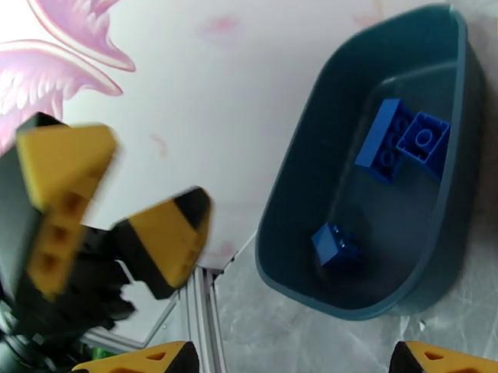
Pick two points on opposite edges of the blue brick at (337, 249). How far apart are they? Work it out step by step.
Actual span ≈ 3.9 cm
Edges: (328, 223), (345, 271)
Span in the image = √((345 - 328)² + (271 - 223)²) = 51 px
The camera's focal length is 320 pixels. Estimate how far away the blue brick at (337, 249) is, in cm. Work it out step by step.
Distance = focal length × actual span / span in the image = 320 × 3.9 / 51 = 24.5 cm
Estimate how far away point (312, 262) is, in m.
0.277
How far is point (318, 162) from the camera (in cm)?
29.3
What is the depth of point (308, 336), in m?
0.261
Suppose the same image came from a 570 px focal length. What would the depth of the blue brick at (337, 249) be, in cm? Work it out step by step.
Distance = focal length × actual span / span in the image = 570 × 3.9 / 51 = 43.6 cm
